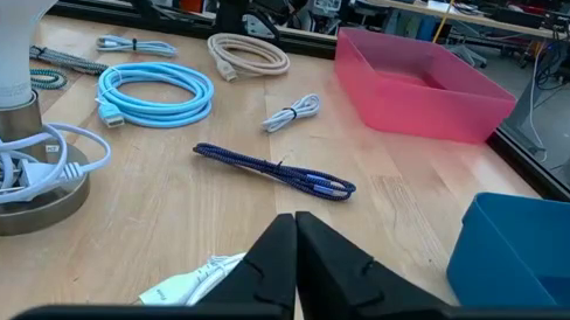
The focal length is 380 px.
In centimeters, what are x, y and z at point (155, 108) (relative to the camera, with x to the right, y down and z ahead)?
(-13.5, -5.4, 38.8)

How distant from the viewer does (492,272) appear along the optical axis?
0.241 m

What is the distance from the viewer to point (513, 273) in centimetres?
22.6

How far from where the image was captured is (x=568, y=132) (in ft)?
10.077

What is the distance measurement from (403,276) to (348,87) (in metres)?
0.350

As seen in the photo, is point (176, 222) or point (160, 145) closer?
point (176, 222)

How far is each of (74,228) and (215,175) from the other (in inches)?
4.96

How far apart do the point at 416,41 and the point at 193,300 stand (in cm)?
62.6

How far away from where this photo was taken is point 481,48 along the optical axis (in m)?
4.603

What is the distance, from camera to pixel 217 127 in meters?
0.418

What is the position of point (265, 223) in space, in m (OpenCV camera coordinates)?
(-0.016, 0.051, 0.304)

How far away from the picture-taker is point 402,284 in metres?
0.066

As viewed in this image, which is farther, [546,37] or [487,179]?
[546,37]

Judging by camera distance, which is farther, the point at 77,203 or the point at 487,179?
the point at 487,179

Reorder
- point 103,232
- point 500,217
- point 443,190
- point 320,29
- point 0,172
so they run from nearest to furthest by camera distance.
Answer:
point 0,172, point 103,232, point 500,217, point 443,190, point 320,29

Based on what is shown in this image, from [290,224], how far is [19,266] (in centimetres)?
21.5

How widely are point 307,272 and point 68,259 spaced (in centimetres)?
21.2

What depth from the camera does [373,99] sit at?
48.1 centimetres

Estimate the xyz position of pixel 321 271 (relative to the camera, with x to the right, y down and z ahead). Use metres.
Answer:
(0.007, 0.022, 0.075)

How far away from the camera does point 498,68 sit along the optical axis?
421.9 centimetres

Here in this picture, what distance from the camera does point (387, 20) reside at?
8.739 ft

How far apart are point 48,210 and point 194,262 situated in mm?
106

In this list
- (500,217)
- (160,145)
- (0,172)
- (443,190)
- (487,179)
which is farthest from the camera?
(487,179)
